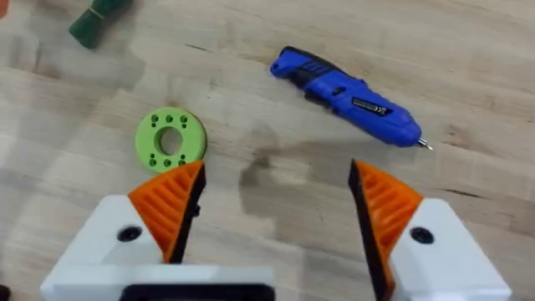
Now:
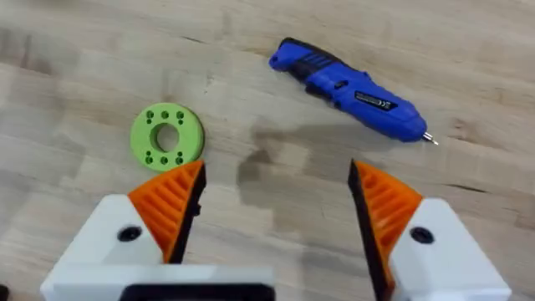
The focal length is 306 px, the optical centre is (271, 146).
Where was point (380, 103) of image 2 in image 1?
[376, 109]
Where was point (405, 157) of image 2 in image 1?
[402, 162]
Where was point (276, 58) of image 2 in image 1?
[276, 65]
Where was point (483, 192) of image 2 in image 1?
[478, 197]
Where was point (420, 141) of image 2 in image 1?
[415, 146]
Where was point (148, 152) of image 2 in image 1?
[152, 155]
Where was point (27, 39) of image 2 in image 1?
[39, 46]
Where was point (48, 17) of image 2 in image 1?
[60, 25]
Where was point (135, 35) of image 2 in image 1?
[143, 43]
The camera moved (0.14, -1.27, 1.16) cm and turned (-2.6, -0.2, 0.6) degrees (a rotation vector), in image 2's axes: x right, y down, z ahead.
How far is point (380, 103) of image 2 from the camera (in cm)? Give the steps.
Match in image 1: (376, 109)
Lens distortion: small
Corrected for the turn = (376, 109) rotated by (2.6, 0.2, -0.6) degrees = (377, 94)
Parallax in y = 94 - 103 = -9 px, too small to triangulate
Estimated depth ≈ 33.6 cm
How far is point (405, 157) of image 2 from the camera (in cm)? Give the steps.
Match in image 1: (402, 162)
Lens distortion: small
Corrected for the turn = (402, 162) rotated by (2.6, 0.2, -0.6) degrees = (403, 147)
Parallax in y = 147 - 157 = -10 px
Pixels from centre = 147 - 146 = 1 px
Depth = (focal length · move down - pixels from centre · move ahead) / parallax = (306 · (-1.27) - 1 · 1.16) / (-10) = (-388.62 - 1.16) / (-10) = -389.78 / (-10) = 39.0 cm
